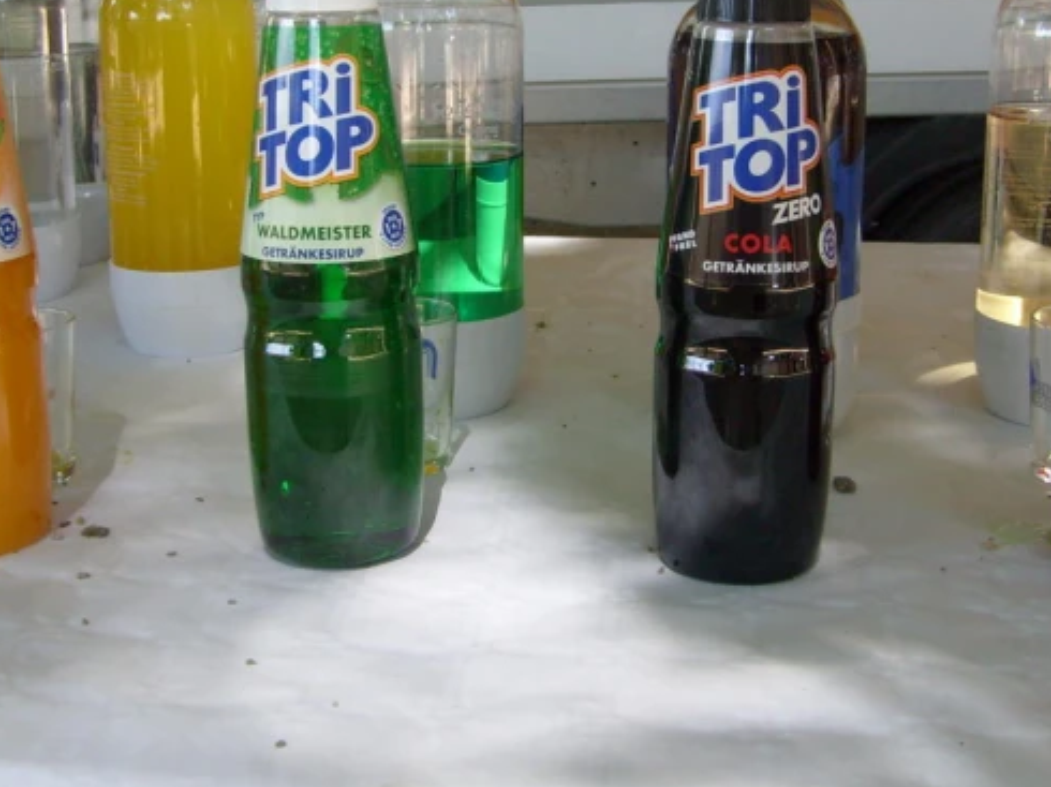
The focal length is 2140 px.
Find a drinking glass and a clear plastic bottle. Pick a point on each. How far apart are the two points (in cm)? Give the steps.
Drinking glass: pixel (58, 387), depth: about 96.7 cm
Clear plastic bottle: pixel (1049, 116), depth: about 106.9 cm
Difference across the image: about 48.9 cm
Depth difference = 106.9 - 96.7 = 10.2 cm
Total distance = sqrt(difference across the image^2 + depth difference^2) = sqrt(48.9^2 + 10.2^2) = 50.0 cm
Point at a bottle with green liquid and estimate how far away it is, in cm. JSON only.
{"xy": [331, 262], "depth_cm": 84.2}
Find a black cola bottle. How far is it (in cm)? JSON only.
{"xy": [749, 269], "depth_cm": 83.0}
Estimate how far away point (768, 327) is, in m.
0.835
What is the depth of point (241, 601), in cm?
87.1
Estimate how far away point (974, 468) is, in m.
1.018
